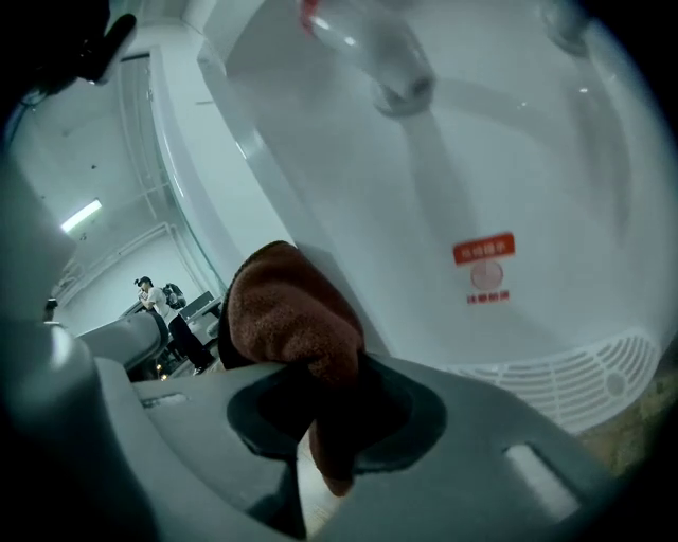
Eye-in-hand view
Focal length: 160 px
Input: Where along the depth axis is the red label seen at <484, 250>, counting from the camera?
(A) 149 mm
(B) 70 mm
Output: (B)
Input: I wonder if the surface at <477, 255> is further away from the camera than the surface at <423, 294>.
(A) No
(B) Yes
Output: (A)
Input: camera to the surface at <393, 180> longer than camera to the surface at <410, 285>?
(A) No
(B) Yes
Output: (A)
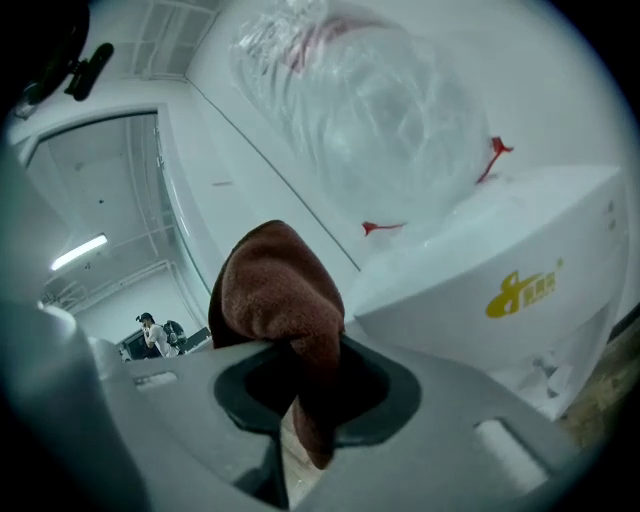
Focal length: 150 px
Input: Where along the depth axis is the cloth seen at <280, 291>, counting from the camera?
(A) 472 mm
(B) 262 mm
(C) 145 mm
(D) 81 mm
Output: (D)
Input: I wonder if the surface at <313, 364> is further away from the camera than the surface at <193, 337>.
(A) No
(B) Yes
Output: (A)
Input: camera to the surface at <200, 307> longer than camera to the surface at <292, 319>?
(A) No
(B) Yes
Output: (B)
